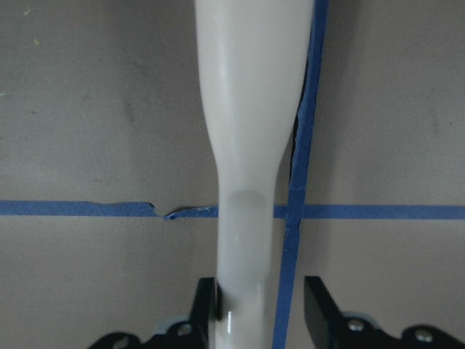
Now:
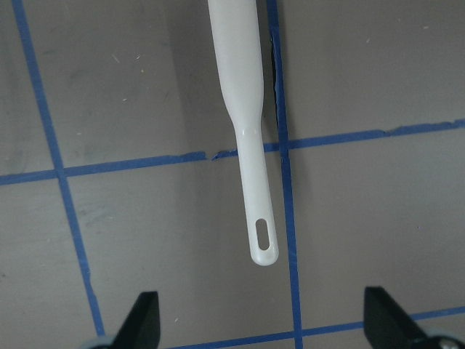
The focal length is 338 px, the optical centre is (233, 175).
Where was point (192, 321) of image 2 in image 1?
out of view
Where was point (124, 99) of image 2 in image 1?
[0, 92]
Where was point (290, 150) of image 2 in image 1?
[303, 220]
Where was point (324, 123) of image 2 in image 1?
[373, 185]
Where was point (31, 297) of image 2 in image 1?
out of view
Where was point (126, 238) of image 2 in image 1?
[15, 312]
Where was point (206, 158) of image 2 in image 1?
[155, 214]
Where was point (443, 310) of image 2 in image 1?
out of view
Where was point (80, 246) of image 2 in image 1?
out of view
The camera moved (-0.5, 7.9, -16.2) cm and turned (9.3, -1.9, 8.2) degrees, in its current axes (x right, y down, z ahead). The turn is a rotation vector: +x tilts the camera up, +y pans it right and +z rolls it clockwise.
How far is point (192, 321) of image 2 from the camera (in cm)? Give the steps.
Match in image 1: out of view, so can't triangulate
Estimated depth ≈ 40.9 cm
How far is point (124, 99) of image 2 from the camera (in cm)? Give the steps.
Match in image 1: (0, 92)
Lens distortion: small
Corrected for the turn = (0, 92) rotated by (-9.3, 1.9, -8.2) degrees = (15, 181)
Shift in x = 15 − 124 = -109 px
Pixels from centre = 15 − 233 = -218 px
Depth = (focal length × move right − pixels from centre × move ahead) / shift = (338 × (-0.5) − (-218) × (-16.2)) / (-109) = (-169 − 3531.6) / (-109) = -3700.6 / (-109) = 34.0 cm
